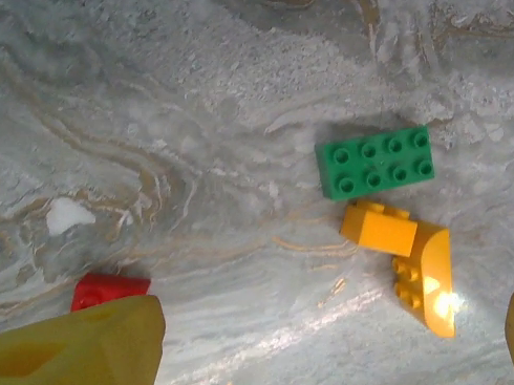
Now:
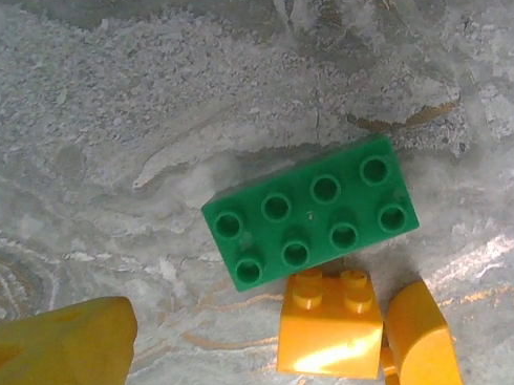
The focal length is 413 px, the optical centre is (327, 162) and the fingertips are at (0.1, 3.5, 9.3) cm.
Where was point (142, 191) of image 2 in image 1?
[270, 135]
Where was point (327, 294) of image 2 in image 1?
[386, 206]
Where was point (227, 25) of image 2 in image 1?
[342, 49]
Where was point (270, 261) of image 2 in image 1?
[358, 182]
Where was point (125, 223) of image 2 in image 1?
[253, 154]
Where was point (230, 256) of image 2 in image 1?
[335, 177]
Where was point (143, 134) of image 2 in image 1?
[279, 100]
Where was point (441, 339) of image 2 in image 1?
[445, 235]
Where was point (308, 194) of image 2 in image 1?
[386, 147]
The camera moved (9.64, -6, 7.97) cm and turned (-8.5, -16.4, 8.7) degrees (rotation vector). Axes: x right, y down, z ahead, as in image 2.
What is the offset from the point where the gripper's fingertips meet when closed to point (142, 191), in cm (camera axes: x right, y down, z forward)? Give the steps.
In image 1: (270, 135)
Lens distortion: small
Without the rotation = (270, 135) rotated by (8.5, 16.4, -8.7) degrees = (381, 72)
Shift in x = 381 - 142 = 239 px
Pixels from centre = 381 - 327 = 54 px
Depth = (focal length * move right - pixels from centre * move ahead) / shift = (413 * 9.64 - 54 * 7.97) / 239 = (3981.32 - 430.38) / 239 = 3550.94 / 239 = 14.9 cm
Right of the camera = (x - centre x) * depth / focal length = (142 - 327) * 14.9 / 413 = -6.7 cm
Down from the camera = (y - centre y) * depth / focal length = (191 - 162) * 14.9 / 413 = 1.0 cm
Offset = (right, down, depth) - fingertips = (-6.7, 1.0, 14.9) - (0.1, 3.5, 9.3) = (-6.8, -2.5, 5.6) cm
Is that point where the fingertips would close? no
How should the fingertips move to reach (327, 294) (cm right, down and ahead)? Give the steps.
In image 1: (386, 206)
Lens distortion: small
Without the rotation = (386, 206) rotated by (8.5, 16.4, -8.7) degrees = (517, 126)
Shift in x = 517 - 327 = 190 px
Pixels from centre = 517 - 327 = 190 px
Depth = (focal length * move right - pixels from centre * move ahead) / shift = (413 * 9.64 - 190 * 7.97) / 190 = (3981.32 - 1514.3) / 190 = 2467.02 / 190 = 13.0 cm
Right of the camera = (x - centre x) * depth / focal length = (327 - 327) * 13.0 / 413 = 0.0 cm
Down from the camera = (y - centre y) * depth / focal length = (294 - 162) * 13.0 / 413 = 4.2 cm
Offset = (right, down, depth) - fingertips = (0.0, 4.2, 13.0) - (0.1, 3.5, 9.3) = (-0.1, 0.7, 3.7) cm
Is that point where the fingertips would close? no
